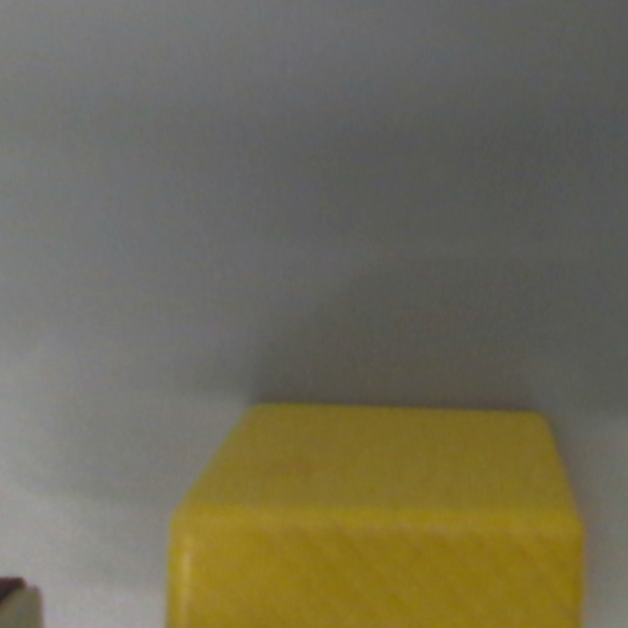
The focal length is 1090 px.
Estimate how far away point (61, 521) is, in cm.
15.8
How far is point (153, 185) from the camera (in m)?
0.152
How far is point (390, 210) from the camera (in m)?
0.152
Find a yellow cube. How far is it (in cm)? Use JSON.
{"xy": [331, 515], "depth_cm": 11.5}
